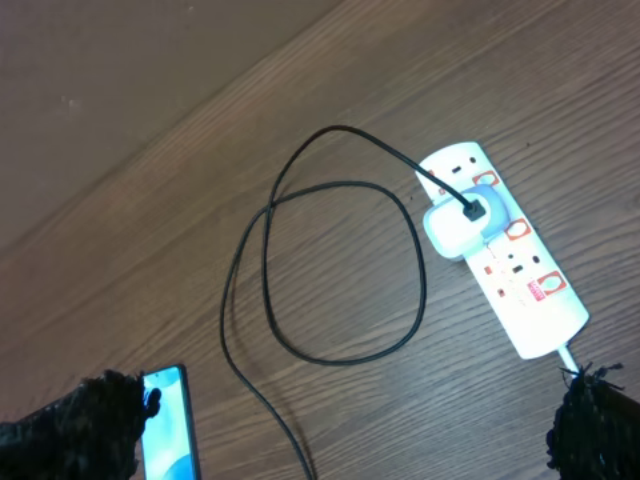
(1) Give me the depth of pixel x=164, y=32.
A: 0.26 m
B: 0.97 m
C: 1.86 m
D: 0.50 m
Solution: D
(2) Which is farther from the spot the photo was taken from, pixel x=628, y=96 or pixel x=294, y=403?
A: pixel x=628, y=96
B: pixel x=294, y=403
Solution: B
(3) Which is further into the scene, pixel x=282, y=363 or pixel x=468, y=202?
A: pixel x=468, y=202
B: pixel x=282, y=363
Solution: B
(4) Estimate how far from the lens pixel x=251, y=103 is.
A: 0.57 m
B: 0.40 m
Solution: A
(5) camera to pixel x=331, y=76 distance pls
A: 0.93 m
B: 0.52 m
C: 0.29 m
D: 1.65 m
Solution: B
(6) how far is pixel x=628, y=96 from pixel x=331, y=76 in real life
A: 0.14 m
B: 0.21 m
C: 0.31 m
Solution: C
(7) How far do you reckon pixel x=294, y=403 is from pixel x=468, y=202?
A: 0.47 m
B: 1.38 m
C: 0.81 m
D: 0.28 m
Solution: D
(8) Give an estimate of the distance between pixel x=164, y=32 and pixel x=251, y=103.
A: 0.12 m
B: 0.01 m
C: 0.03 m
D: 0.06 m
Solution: A
